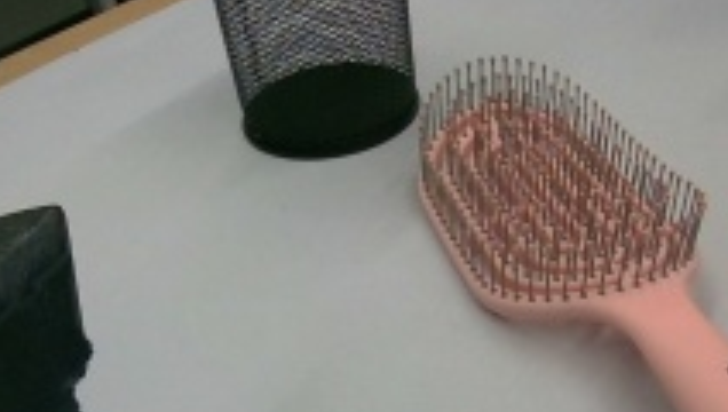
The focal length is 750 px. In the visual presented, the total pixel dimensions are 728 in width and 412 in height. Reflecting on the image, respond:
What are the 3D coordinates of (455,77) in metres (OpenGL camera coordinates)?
(0.045, 0.063, -0.377)

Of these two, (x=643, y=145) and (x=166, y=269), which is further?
(x=643, y=145)

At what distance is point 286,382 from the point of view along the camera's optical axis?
0.731 ft

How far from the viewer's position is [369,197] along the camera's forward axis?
30.1 cm

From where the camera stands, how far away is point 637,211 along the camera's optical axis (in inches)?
9.91

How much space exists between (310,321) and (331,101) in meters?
0.109

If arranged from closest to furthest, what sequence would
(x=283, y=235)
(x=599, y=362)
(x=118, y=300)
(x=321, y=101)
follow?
1. (x=599, y=362)
2. (x=118, y=300)
3. (x=283, y=235)
4. (x=321, y=101)

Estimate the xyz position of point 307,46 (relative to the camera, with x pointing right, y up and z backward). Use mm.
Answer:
(-23, 63, -303)

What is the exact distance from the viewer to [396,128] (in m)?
0.337

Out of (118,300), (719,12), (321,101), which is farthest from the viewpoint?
(719,12)

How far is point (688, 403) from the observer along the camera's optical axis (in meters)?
0.180

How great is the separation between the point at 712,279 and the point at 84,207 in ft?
0.815

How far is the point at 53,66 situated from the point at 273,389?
326 mm

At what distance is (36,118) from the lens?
0.403m

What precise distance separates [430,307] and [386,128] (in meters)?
0.112

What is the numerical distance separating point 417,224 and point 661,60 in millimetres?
169

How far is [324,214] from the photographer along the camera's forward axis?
0.965 ft

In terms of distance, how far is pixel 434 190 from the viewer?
11.06 inches

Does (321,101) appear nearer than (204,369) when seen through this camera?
No

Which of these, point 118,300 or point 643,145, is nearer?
point 118,300

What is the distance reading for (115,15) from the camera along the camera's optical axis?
22.79 inches

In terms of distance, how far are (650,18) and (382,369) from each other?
0.279 meters

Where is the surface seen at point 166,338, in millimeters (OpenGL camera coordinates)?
(-66, -44, -246)
